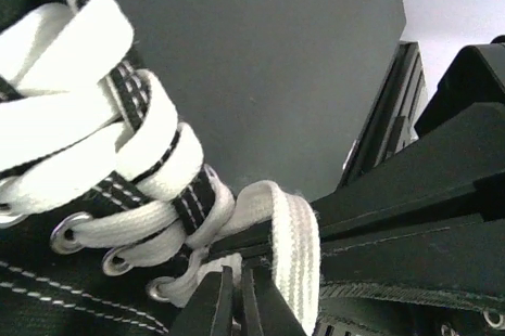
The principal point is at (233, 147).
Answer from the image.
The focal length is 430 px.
Tell me the x, y, z offset in inches from the gripper's fingertips to the shoe, along camera axes x right, y up, z backward.
=> [-1.2, 1.1, 1.0]
